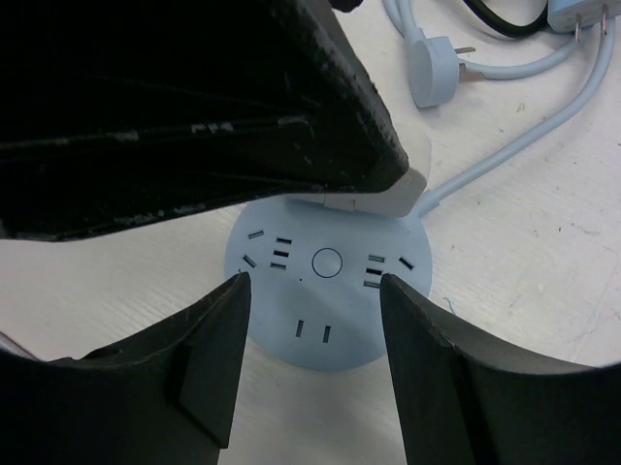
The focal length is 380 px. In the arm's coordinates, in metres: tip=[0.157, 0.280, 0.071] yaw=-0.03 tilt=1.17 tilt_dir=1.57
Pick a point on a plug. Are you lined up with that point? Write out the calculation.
Plug: pixel (561, 21)
Going straight down, the gripper lands at: (319, 295)
Offset right in the picture ~ 0.145 m
Offset up in the picture ~ 0.163 m
Picture right, in the arm's axes = (cos(yaw), sin(yaw)) = (cos(-0.03), sin(-0.03)) = (1.000, -0.030)
Picture up, in the arm's axes = (-sin(yaw), cos(yaw)) = (0.030, 1.000)
Move = offset right * picture right + offset up * picture up = 0.145 * (1.000, -0.030) + 0.163 * (0.030, 1.000) = (0.150, 0.159) m
New position = tip + move = (0.157, 0.280) + (0.150, 0.159) = (0.307, 0.439) m
Distance to move = sqrt(0.150**2 + 0.159**2) = 0.219 m
Lined up (within 0.02 m)? 0.219 >= 0.02, so no
